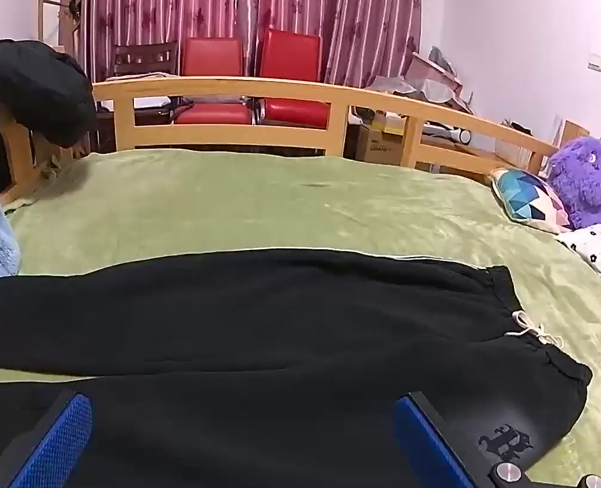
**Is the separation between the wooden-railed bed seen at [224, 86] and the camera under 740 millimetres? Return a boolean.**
false

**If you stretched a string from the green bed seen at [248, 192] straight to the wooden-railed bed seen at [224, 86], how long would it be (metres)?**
Roughly 0.371 metres.

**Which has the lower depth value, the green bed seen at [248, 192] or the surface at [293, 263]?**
The surface at [293, 263].

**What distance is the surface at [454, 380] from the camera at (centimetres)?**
Around 41.3 centimetres.

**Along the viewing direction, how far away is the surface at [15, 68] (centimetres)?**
About 50.4 centimetres.

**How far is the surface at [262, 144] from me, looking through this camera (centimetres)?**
It's roughly 111.5 centimetres from the lens.

